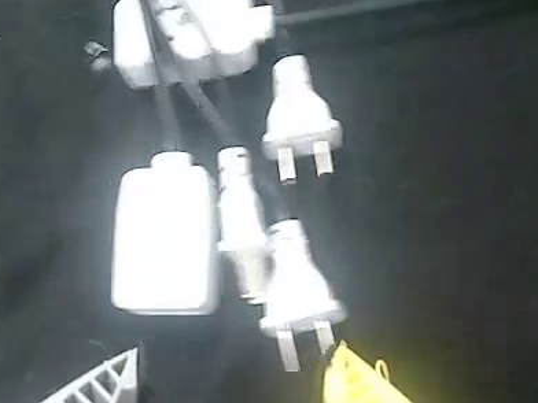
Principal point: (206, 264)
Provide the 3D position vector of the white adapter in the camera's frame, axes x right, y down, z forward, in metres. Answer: (-0.004, -0.084, 0.221)
